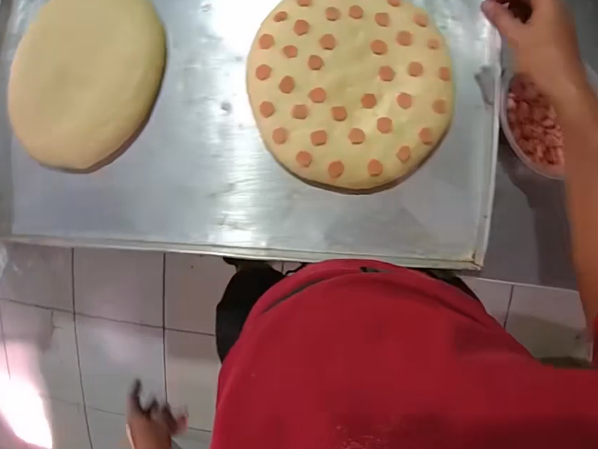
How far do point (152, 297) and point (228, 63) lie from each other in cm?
109.9

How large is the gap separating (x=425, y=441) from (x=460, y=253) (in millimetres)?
364

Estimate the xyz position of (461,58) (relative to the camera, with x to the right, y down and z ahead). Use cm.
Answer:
(19.9, -21.6, 50.3)

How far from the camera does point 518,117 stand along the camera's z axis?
1.607ft

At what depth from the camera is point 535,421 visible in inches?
6.73

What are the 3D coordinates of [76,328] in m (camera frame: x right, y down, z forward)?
(-0.848, 0.365, 1.463)

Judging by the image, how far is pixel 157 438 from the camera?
0.568 m

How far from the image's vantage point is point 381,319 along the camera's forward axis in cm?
32.1

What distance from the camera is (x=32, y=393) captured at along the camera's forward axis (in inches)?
59.66

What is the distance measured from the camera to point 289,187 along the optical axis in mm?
522

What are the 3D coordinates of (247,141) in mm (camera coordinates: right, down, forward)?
(-63, -100, 521)

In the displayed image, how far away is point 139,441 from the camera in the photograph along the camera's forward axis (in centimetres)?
55.3

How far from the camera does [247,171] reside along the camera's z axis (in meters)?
0.525

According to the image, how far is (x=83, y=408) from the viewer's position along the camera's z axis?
4.986 ft
